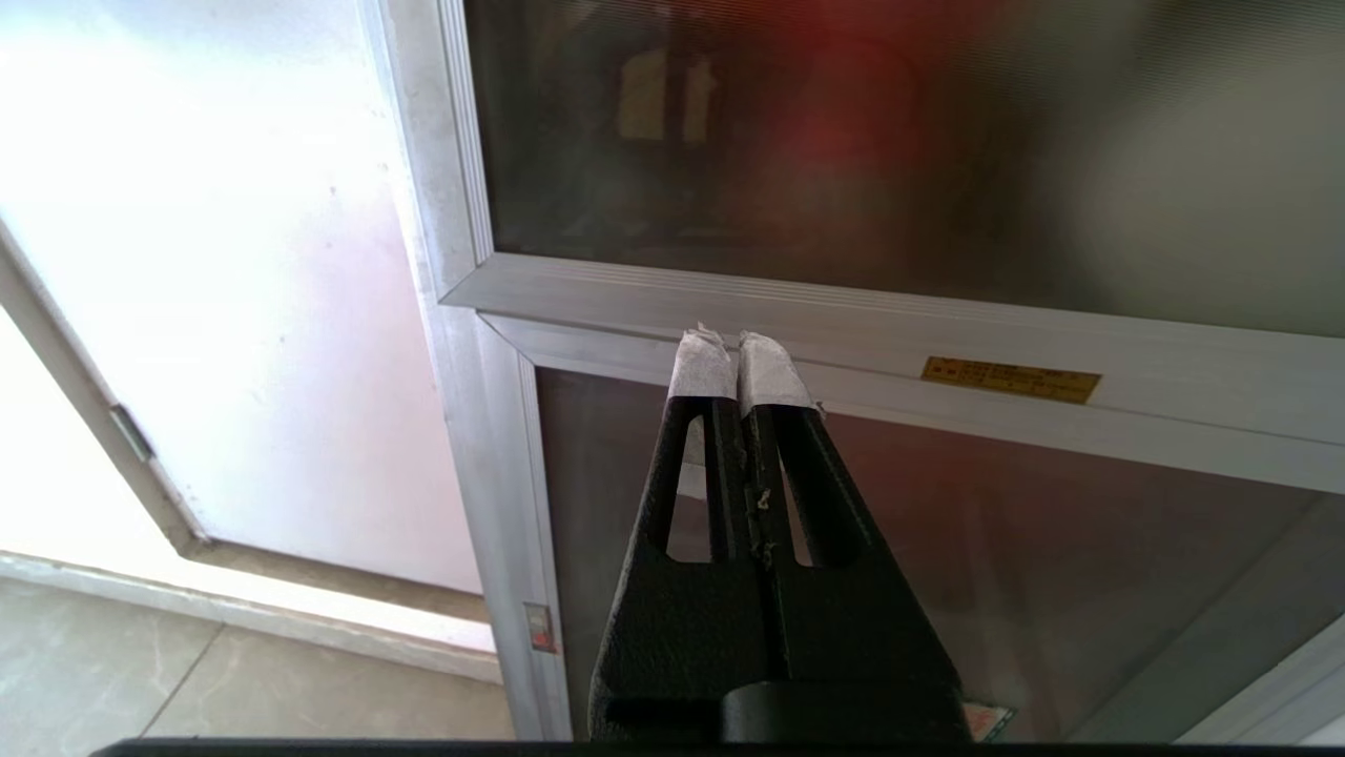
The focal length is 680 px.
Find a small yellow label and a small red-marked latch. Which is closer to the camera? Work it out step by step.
Small yellow label: at (1053, 385), depth ≈ 35.9 cm
Small red-marked latch: at (539, 613), depth ≈ 60.6 cm
Compare the depths: 35.9 < 60.6
Closer: small yellow label
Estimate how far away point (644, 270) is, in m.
0.37
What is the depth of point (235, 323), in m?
0.77
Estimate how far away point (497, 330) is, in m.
0.41
